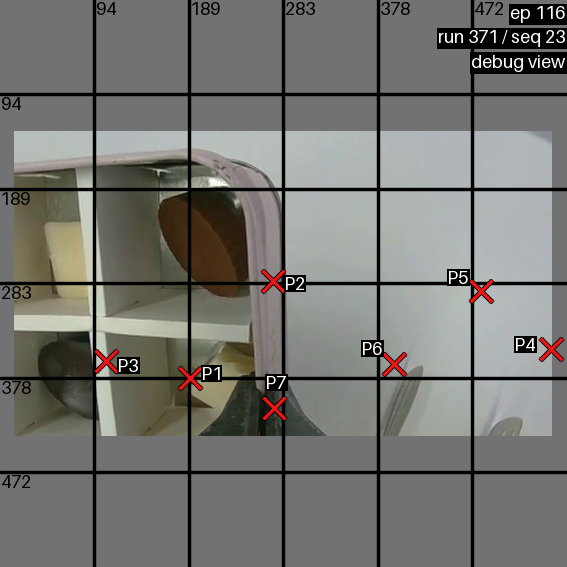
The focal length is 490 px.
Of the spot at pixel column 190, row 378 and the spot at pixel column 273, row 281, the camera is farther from the spot at pixel column 190, row 378.
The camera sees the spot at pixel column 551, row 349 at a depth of 368 millimetres.
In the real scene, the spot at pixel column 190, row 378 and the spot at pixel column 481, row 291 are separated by 279 millimetres, point to point.
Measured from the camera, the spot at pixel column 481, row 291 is 380 millimetres away.
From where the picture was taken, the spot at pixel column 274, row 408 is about 110 millimetres away.
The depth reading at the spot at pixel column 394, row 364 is 350 millimetres.
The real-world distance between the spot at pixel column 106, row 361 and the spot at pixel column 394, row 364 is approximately 252 millimetres.
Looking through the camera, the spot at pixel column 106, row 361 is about 139 millimetres away.
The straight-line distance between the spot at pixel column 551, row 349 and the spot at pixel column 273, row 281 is 312 millimetres.
